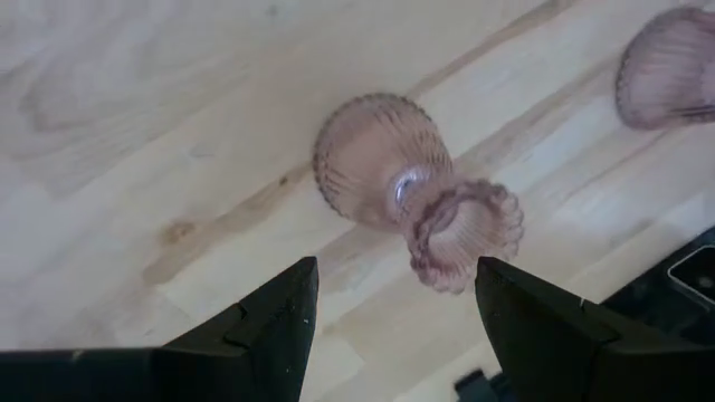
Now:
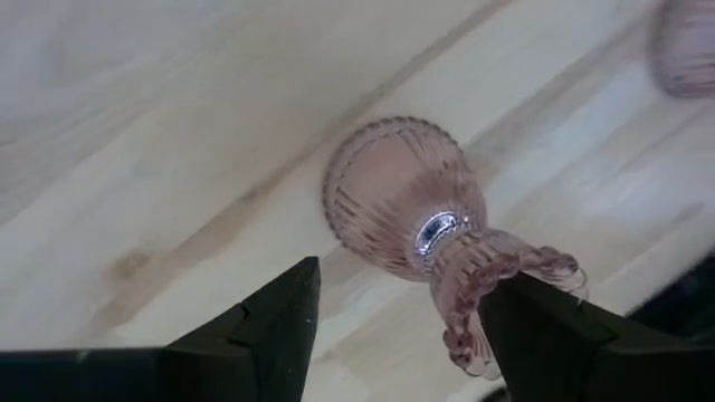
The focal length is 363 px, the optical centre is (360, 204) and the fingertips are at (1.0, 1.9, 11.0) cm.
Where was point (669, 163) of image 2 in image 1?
[626, 183]
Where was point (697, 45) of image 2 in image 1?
[651, 87]
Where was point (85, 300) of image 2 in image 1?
[135, 260]
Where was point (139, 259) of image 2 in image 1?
[185, 227]
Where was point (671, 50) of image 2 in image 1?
[629, 90]
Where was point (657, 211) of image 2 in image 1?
[615, 223]
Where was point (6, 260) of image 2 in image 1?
[73, 220]
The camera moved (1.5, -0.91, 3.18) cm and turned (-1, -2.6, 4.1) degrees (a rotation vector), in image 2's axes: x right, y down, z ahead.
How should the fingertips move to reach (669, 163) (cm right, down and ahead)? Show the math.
In image 1: (626, 183)
Lens distortion: small
Corrected for the turn = (626, 183) rotated by (1, 2.6, -4.1) degrees = (650, 156)
Disparity in x = 650 - 669 = -19 px
Pixels from centre = 650 - 360 = 290 px
Depth = (focal length * move right - pixels from centre * move ahead) / disparity = (363 * 1.5 - 290 * 3.18) / (-19) = (544.5 - 922.2) / (-19) = -377.7 / (-19) = 19.9 cm
Right of the camera: about 17.2 cm
Down from the camera: about -2.3 cm
From the fingertips = (right, down, depth) - fingertips = (17.2, -2.3, 19.9) - (1.0, 1.9, 11.0) = (16.2, -4.2, 8.9) cm
Is that point where the fingertips would close? no
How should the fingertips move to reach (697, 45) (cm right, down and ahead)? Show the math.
In image 1: (651, 87)
Lens distortion: small
Corrected for the turn = (651, 87) rotated by (1, 2.6, -4.1) degrees = (671, 53)
Disparity in x = 671 - 697 = -26 px
Pixels from centre = 671 - 360 = 311 px
Depth = (focal length * move right - pixels from centre * move ahead) / disparity = (363 * 1.5 - 311 * 3.18) / (-26) = (544.5 - 988.98) / (-26) = -444.48 / (-26) = 17.1 cm
Right of the camera: about 16.1 cm
Down from the camera: about -7.6 cm
From the fingertips = (right, down, depth) - fingertips = (16.1, -7.6, 17.1) - (1.0, 1.9, 11.0) = (15.1, -9.5, 6.1) cm
Is that point where the fingertips would close? no
